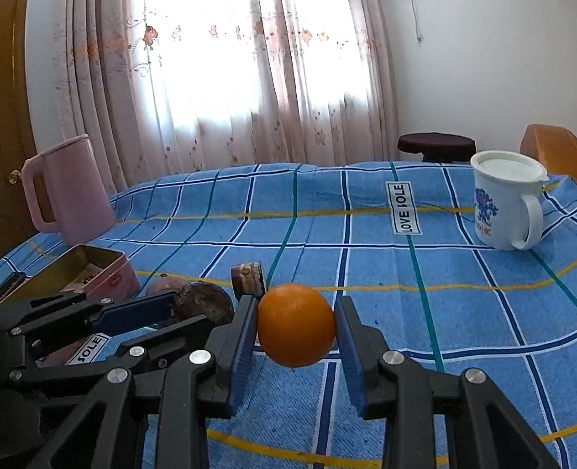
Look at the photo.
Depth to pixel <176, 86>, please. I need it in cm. approx. 106.7 centimetres
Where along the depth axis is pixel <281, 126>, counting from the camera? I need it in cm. approx. 145.2 centimetres
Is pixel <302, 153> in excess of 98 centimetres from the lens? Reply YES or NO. YES
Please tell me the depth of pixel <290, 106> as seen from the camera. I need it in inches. approx. 59.1 inches
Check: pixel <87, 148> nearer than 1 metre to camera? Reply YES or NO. YES
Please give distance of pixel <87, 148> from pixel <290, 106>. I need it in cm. approx. 126.1 centimetres
